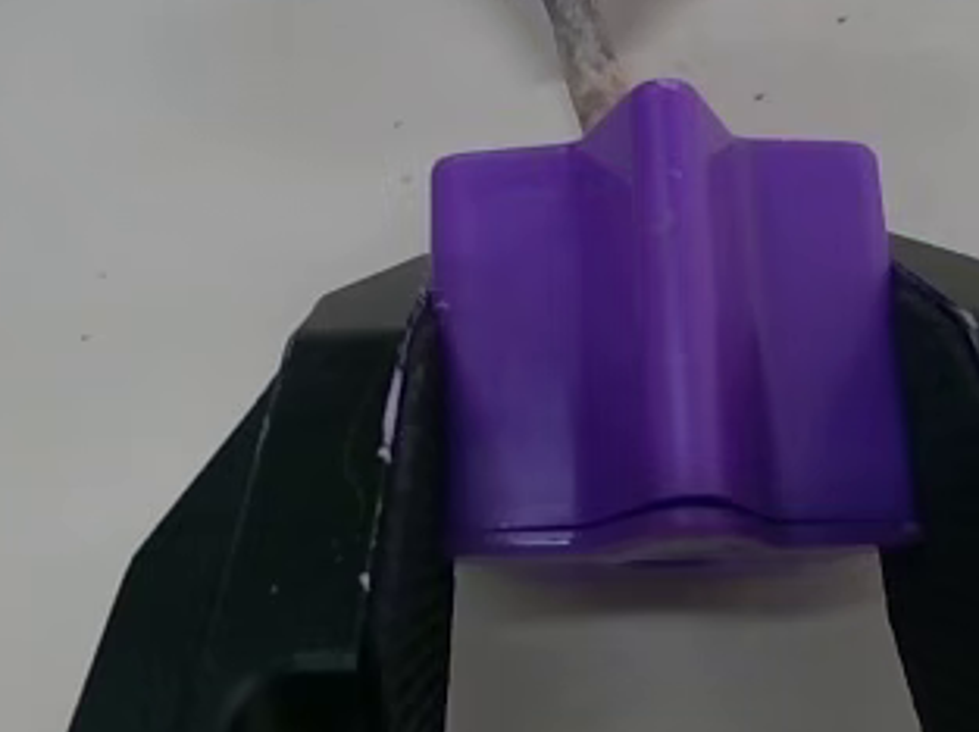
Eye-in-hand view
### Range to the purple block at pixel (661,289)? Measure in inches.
2.9 inches

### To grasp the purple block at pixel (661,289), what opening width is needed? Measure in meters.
0.030 meters

